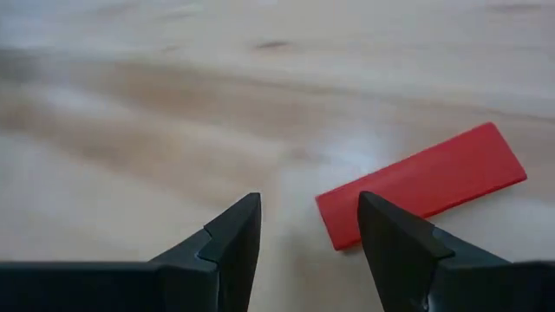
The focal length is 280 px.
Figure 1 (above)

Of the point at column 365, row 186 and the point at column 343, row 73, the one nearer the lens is the point at column 365, row 186.
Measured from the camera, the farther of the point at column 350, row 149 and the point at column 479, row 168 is the point at column 350, row 149.
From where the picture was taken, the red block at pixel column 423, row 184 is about 12.0 centimeters away.
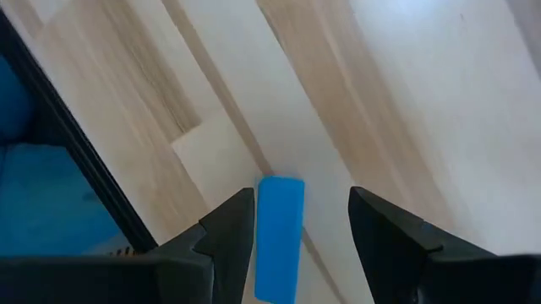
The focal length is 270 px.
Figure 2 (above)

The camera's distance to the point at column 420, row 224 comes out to 7.4 centimeters.
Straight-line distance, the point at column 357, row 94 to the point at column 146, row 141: 12.7 centimeters.
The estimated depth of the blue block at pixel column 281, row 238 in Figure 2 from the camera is 14.8 centimeters.
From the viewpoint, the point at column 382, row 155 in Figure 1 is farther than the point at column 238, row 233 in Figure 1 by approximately 6.1 centimeters.
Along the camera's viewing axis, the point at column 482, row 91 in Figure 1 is 12.4 centimeters out.
